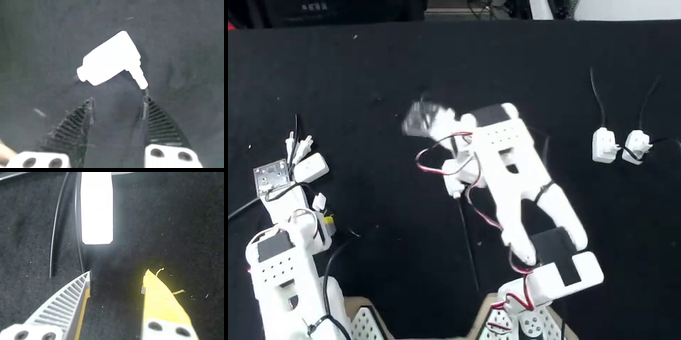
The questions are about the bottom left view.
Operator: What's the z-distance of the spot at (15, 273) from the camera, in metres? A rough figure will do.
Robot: The spot at (15, 273) sits about 0.14 m away.
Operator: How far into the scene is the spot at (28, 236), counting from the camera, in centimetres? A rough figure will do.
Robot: Approximately 14 cm.
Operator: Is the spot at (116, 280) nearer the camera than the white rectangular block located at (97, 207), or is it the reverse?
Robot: The white rectangular block located at (97, 207), by the look of it.
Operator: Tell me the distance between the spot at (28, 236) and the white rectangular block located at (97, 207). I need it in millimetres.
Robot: Estimated: 70 mm.
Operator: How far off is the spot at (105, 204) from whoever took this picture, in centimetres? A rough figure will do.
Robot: The camera is 10 cm from the spot at (105, 204).
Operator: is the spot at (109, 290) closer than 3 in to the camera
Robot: no
